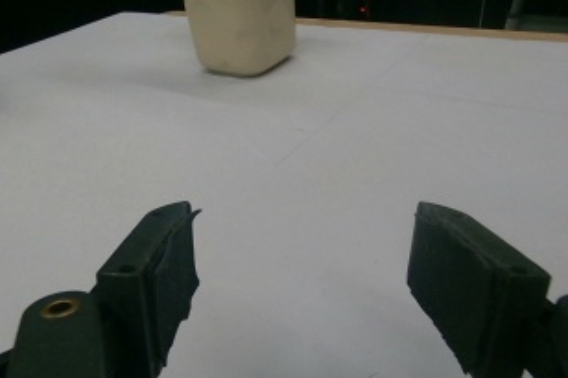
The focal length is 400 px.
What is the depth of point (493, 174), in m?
0.219
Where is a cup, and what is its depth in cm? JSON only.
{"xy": [242, 34], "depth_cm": 33.8}
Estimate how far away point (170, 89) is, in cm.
36.8
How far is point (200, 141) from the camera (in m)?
0.285
